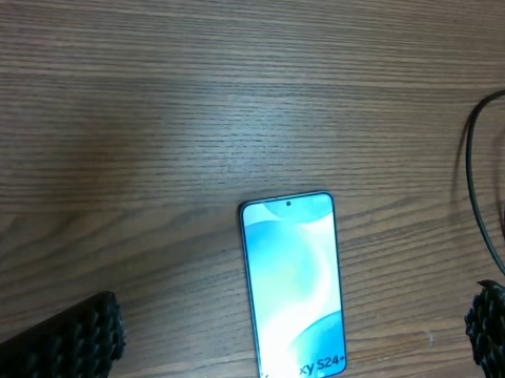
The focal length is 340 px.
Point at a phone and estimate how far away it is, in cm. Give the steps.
Location: (288, 225)
Edges: (249, 290), (339, 282)
Size in the image = sqrt((339 - 249)**2 + (290 - 282)**2) = 90 px
True size ~ 7.4 cm
Distance from the camera = focal length * true size / size in the image = 340 * 7.4 / 90 = 28.0 cm
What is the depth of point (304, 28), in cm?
26.2
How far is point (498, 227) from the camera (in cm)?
33.6
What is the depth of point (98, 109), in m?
0.227
